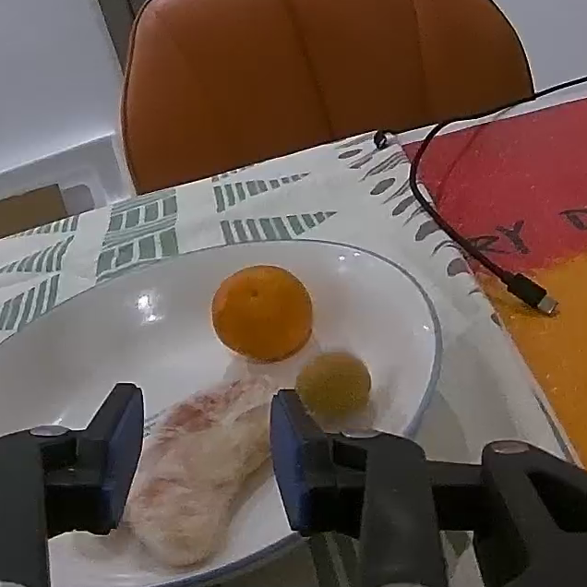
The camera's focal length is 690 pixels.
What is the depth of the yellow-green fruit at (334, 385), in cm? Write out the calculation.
Real size ≈ 2.5 cm
Opposite edges: (319, 354), (349, 414)
Apparent size = √((349 - 319)² + (414 - 354)²) = 67 px
Depth = focal length × real size / apparent size = 690 × 2.5 / 67 = 25.7 cm
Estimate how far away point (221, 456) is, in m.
0.230
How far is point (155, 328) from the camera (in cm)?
33.1
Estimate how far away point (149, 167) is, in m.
0.729
